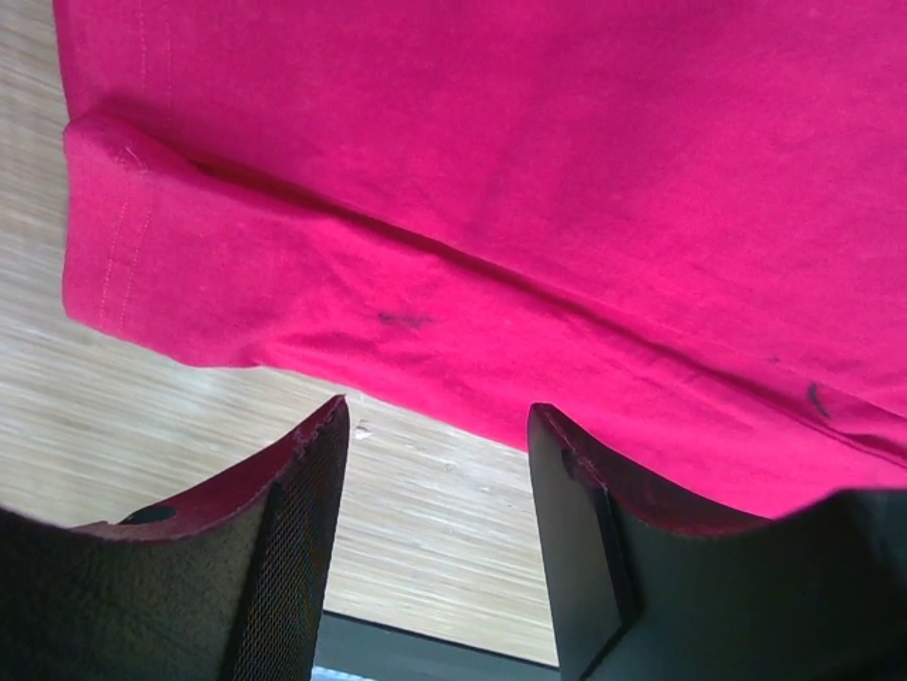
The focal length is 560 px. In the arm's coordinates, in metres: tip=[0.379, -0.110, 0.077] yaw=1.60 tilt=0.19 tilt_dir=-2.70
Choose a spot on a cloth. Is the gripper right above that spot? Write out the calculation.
Cloth: pixel (621, 212)
Going straight down, the gripper lands at: (456, 290)
Error right in the image ≈ 0.050 m
Error up in the image ≈ 0.031 m
Image right, in the arm's axes = (cos(yaw), sin(yaw)) = (cos(1.60), sin(1.60)) = (-0.029, 1.000)
Image up, in the arm's axes = (-sin(yaw), cos(yaw)) = (-1.000, -0.029)
Move = error right · image right + error up · image up = 0.050 · (-0.029, 1.000) + 0.031 · (-1.000, -0.029) = (-0.032, 0.049) m
Target = tip + move = (0.379, -0.110) + (-0.032, 0.049) = (0.347, -0.061) m
Length of the move = √((-0.032)² + 0.049²) = 0.059 m
Lined up (within 0.02 m)? 0.059 ≥ 0.02, so no
